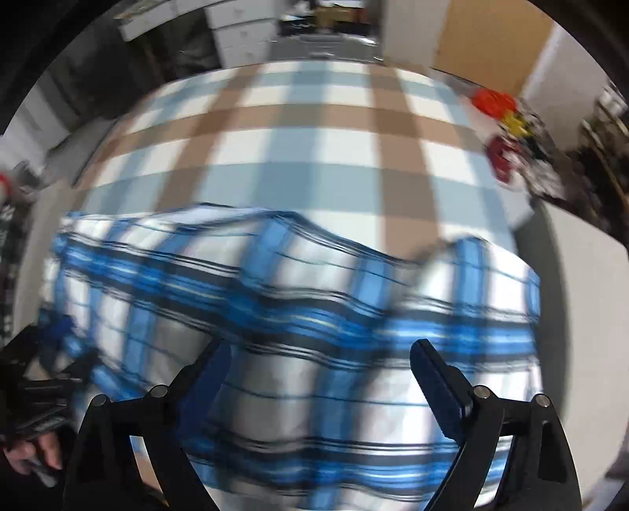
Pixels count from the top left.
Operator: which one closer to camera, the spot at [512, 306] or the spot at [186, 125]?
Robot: The spot at [512, 306], it seems.
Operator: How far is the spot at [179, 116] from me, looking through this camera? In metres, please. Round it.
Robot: Somewhere near 0.32 m.
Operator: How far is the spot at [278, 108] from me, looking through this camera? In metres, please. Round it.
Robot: 0.31 m or so.
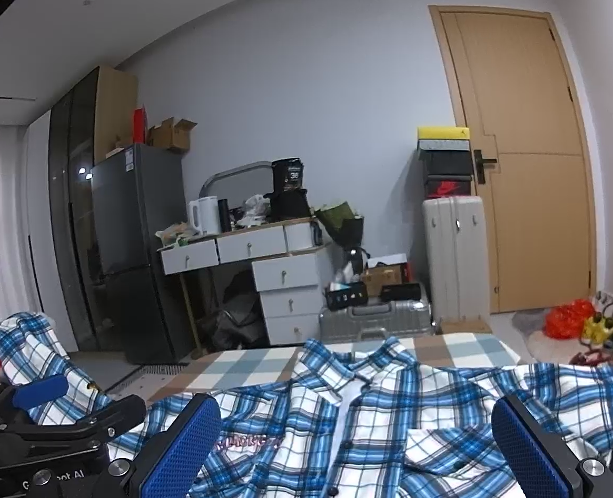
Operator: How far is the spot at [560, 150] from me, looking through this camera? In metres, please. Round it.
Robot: Somewhere near 1.48 m.
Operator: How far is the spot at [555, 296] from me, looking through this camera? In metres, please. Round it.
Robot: 1.60 m or so.
